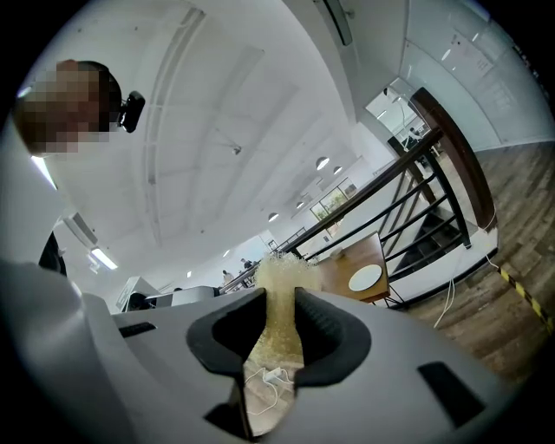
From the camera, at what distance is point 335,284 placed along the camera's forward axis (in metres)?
0.65

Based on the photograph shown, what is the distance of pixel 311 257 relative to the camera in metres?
1.33

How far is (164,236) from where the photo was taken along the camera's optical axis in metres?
3.54

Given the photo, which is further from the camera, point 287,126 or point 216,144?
point 287,126

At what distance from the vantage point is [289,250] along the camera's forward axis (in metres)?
1.42

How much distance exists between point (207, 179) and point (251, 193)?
81.20 inches

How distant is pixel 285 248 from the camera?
144.4 cm

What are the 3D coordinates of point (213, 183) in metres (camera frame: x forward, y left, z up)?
(3.522, 1.912, 1.197)

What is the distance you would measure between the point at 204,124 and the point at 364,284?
3.31 m

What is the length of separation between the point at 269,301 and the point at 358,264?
720mm

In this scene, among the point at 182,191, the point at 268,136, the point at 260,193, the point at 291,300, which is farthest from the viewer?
the point at 260,193

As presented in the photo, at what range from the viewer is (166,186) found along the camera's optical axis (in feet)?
8.03

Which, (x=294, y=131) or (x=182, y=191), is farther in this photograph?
(x=294, y=131)

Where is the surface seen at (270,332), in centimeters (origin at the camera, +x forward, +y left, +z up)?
(9.8, 0.7, -9.7)

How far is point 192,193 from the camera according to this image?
10.666 feet

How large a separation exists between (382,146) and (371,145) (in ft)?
1.84

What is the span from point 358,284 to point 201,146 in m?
3.44

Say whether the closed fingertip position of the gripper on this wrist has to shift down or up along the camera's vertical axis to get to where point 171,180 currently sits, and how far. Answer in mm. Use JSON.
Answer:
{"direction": "up", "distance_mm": 1062}

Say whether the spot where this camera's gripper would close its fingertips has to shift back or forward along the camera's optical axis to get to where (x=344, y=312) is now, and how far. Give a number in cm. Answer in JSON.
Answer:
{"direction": "back", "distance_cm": 4.6}

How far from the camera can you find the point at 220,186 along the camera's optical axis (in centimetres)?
378.4

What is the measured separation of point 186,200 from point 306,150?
15.093 feet

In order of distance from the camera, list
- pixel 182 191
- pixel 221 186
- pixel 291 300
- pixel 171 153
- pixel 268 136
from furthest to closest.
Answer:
pixel 221 186 > pixel 268 136 > pixel 182 191 > pixel 171 153 > pixel 291 300

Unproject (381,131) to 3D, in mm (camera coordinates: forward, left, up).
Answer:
(2308, -2467, 2253)

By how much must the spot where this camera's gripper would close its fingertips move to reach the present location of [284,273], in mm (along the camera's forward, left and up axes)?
(6, -11, 9)

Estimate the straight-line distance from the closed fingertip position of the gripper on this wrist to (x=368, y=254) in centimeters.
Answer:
76.3

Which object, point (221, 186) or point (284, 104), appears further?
point (221, 186)

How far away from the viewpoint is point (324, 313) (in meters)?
0.07
